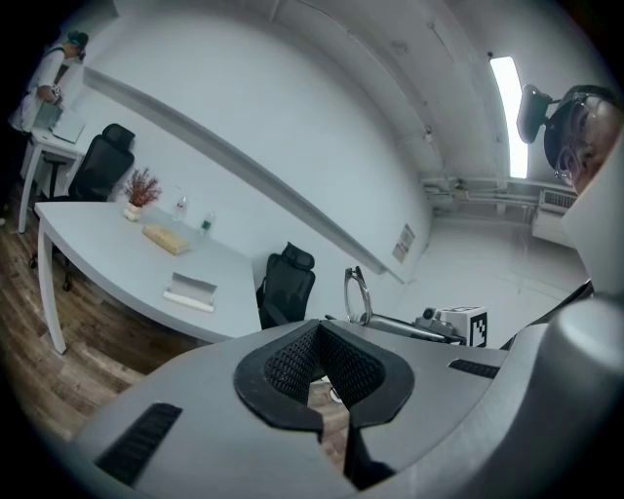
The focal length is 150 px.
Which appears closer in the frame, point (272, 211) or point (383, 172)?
point (272, 211)

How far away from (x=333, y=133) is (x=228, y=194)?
112.9 centimetres

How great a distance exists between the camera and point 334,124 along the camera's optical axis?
119.0cm

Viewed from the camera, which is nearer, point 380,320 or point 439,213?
point 380,320

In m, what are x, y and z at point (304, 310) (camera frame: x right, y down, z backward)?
(-0.090, 0.539, -1.221)

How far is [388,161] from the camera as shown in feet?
5.208

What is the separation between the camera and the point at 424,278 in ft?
7.168

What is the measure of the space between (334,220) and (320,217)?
170mm

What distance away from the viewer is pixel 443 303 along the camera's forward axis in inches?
69.11

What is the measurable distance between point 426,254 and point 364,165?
2040mm

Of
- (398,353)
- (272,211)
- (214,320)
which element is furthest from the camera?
(272,211)

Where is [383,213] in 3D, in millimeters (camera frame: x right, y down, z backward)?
(856, -433, -1718)

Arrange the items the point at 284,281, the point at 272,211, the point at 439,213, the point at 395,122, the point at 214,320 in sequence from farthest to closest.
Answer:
the point at 439,213
the point at 395,122
the point at 272,211
the point at 284,281
the point at 214,320

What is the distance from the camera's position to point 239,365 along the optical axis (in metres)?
0.051

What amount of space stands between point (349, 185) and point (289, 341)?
1548 millimetres

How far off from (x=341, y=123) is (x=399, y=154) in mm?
987

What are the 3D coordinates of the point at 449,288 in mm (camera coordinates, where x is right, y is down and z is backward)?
(2090, 629, -1770)

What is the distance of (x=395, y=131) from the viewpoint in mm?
1534

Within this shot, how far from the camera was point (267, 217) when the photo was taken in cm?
126.9

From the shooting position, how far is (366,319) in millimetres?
170

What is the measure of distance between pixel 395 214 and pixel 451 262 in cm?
136.1

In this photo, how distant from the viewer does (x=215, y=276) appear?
628 millimetres

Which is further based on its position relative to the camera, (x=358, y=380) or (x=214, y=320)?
(x=214, y=320)
